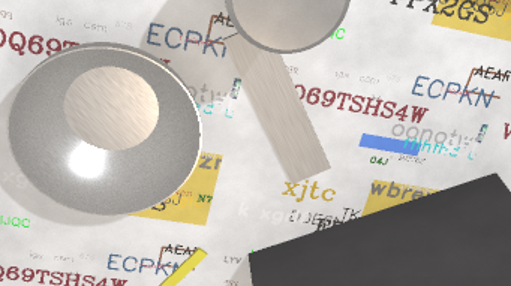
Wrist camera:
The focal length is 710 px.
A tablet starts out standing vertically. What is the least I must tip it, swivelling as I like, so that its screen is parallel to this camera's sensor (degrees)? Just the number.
61

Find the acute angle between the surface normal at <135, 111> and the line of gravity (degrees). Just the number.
0

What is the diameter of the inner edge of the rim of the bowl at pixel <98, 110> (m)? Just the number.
0.13

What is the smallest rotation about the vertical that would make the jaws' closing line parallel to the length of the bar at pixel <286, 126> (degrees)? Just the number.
69

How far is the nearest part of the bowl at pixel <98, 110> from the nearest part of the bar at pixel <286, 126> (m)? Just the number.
0.04

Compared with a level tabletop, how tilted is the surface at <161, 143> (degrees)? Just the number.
36

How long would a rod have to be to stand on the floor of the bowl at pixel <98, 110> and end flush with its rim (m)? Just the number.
0.04

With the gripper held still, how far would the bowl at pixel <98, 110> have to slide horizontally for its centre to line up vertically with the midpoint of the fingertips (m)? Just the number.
0.16

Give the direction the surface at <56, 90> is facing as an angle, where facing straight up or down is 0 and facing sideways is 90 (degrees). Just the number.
34

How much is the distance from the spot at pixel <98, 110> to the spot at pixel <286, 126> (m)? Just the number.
0.15

